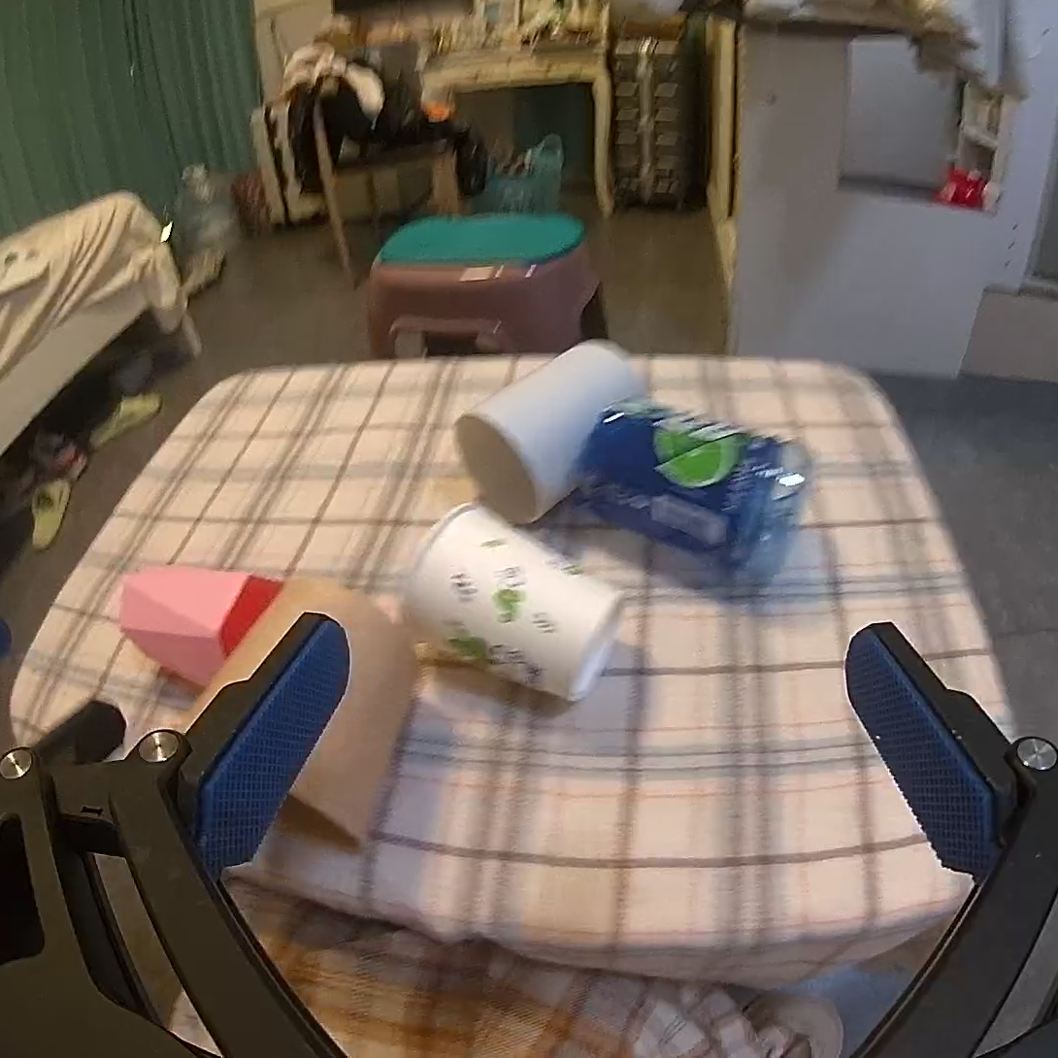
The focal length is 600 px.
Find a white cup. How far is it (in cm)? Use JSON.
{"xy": [490, 595], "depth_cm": 23.6}
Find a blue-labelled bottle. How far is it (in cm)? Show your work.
Pixel: (716, 490)
Edges: (581, 456), (799, 519)
Size in pixels = sqrt((799 - 581)^2 + (519 - 456)^2) = 227 px
Actual size: about 11.4 cm
Depth = focal length * actual size / size in pixels = 600 * 11.4 / 227 = 30.1 cm
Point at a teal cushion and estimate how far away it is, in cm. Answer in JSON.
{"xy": [512, 236], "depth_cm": 84.6}
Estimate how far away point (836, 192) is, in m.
1.09
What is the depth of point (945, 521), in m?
0.99
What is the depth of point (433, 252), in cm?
81.8
